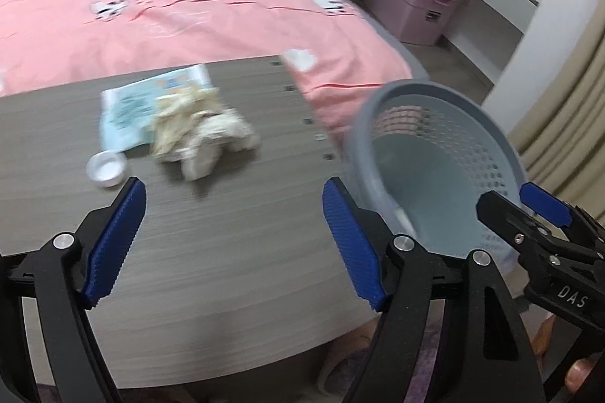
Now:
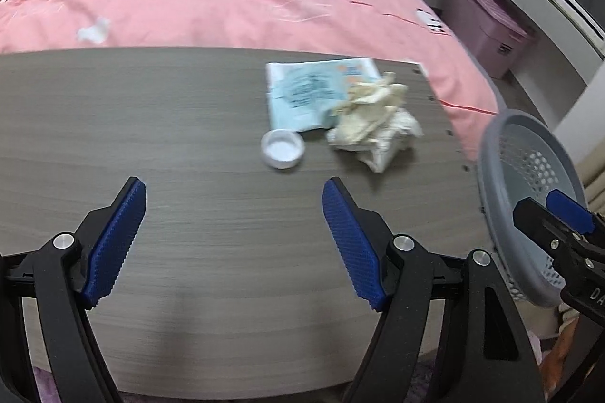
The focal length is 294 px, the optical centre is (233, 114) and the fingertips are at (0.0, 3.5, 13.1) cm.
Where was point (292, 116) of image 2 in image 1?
[118, 137]
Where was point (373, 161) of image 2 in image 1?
[184, 170]
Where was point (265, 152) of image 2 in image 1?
[90, 175]
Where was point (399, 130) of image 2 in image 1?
[208, 136]
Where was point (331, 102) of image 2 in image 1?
[147, 119]
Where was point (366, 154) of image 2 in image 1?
[182, 163]
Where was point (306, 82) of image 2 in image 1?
[126, 104]
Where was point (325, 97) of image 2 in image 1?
[143, 115]
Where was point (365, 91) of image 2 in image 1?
[168, 103]
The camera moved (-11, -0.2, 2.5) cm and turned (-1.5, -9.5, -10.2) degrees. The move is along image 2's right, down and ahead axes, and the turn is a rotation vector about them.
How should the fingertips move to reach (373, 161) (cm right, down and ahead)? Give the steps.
Same point in image 1: (184, 170)
Lens distortion: too large to triangulate
Depth by eye ≈ 20.0 cm
Right of the camera ≈ 10.4 cm
Down from the camera ≈ 3.5 cm
Offset = (right, down, depth) - fingertips = (10.4, 3.5, 20.0) - (0.0, 3.5, 13.1) = (10.4, 0.0, 6.9) cm
If I closed now, would that point be between the fingertips? no
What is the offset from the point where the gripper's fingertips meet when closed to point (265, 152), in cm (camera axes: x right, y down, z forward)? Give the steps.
Same point in image 1: (90, 175)
Lens distortion: too large to triangulate
Depth by eye ≈ 21.5 cm
Right of the camera = (x - centre x) * depth / focal length = (265 - 233) * 21.5 / 294 = 2.3 cm
Down from the camera = (y - centre y) * depth / focal length = (152 - 114) * 21.5 / 294 = 2.8 cm
Offset = (right, down, depth) - fingertips = (2.3, 2.8, 21.5) - (0.0, 3.5, 13.1) = (2.3, -0.7, 8.4) cm
If I closed now, would that point be between the fingertips? no
